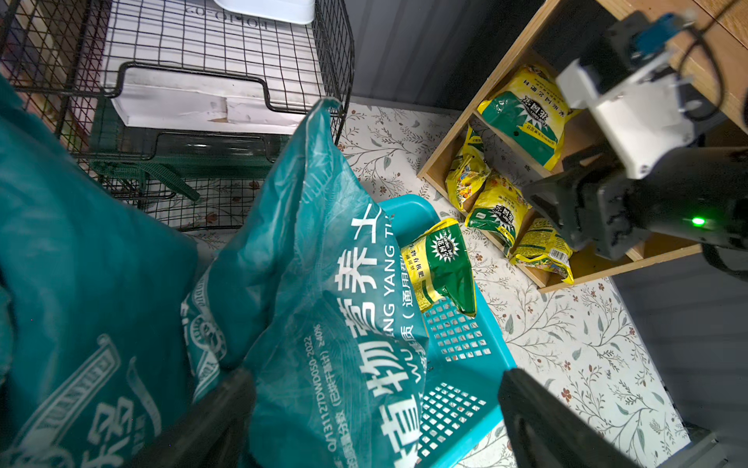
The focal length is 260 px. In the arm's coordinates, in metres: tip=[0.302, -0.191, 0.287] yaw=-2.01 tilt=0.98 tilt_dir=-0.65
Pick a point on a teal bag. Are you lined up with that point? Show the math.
Teal bag: at (300, 307)
Where the gripper would land, going straight down: (345, 381)
Gap right in the picture ≈ -0.027 m
Gap up in the picture ≈ 0.036 m
Picture right, in the arm's axes = (cos(yaw), sin(yaw)) = (cos(-2.01), sin(-2.01)) = (-0.425, -0.905)
Picture up, in the arm's axes = (-sin(yaw), cos(yaw)) = (0.905, -0.425)
Move = gap right × picture right + gap up × picture up = -0.027 × (-0.425, -0.905) + 0.036 × (0.905, -0.425) = (0.044, 0.009) m
Goal = tip + move = (0.302, -0.191) + (0.044, 0.009) = (0.346, -0.182) m
Distance to move = √(0.044² + 0.009²) = 0.045 m
Lined up (within 0.02 m)? 0.045 ≥ 0.02, so no
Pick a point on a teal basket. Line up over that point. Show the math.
Teal basket: at (471, 358)
Where the gripper would land, going straight down: (345, 381)
Gap right in the picture ≈ 0.202 m
Gap up in the picture ≈ 0.023 m
Picture right, in the arm's axes = (cos(yaw), sin(yaw)) = (cos(-2.01), sin(-2.01)) = (-0.425, -0.905)
Picture up, in the arm's axes = (-sin(yaw), cos(yaw)) = (0.905, -0.425)
Move = gap right × picture right + gap up × picture up = 0.202 × (-0.425, -0.905) + 0.023 × (0.905, -0.425) = (-0.065, -0.193) m
Goal = tip + move = (0.302, -0.191) + (-0.065, -0.193) = (0.237, -0.384) m
Distance to move = √((-0.065)² + (-0.193)²) = 0.204 m
Already lined up (within 0.02 m)? 0.204 ≥ 0.02, so no
